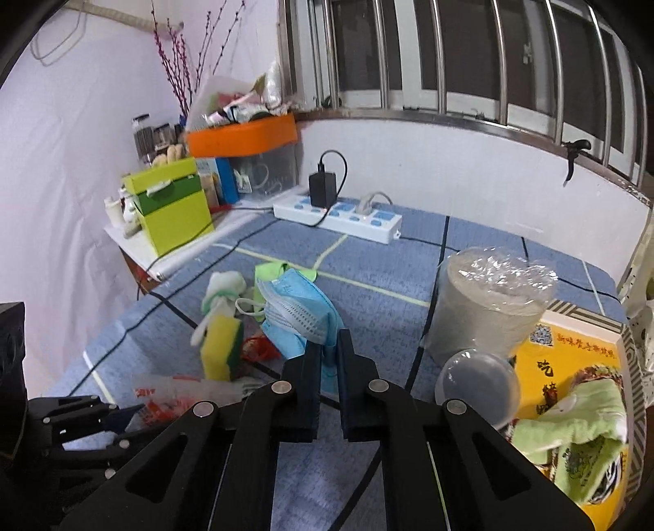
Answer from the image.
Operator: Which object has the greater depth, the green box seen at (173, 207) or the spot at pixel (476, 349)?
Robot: the green box seen at (173, 207)
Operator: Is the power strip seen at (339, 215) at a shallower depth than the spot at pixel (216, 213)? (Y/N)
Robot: Y
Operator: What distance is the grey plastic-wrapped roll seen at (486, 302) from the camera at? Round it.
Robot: about 6 inches
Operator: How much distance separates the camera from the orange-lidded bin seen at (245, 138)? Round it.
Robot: about 19 inches
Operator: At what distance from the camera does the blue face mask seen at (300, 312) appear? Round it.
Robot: about 5 inches
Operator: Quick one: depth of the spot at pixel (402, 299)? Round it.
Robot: about 12 inches
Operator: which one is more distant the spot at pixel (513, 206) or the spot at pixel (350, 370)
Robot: the spot at pixel (513, 206)
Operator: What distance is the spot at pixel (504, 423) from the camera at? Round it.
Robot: about 5 inches
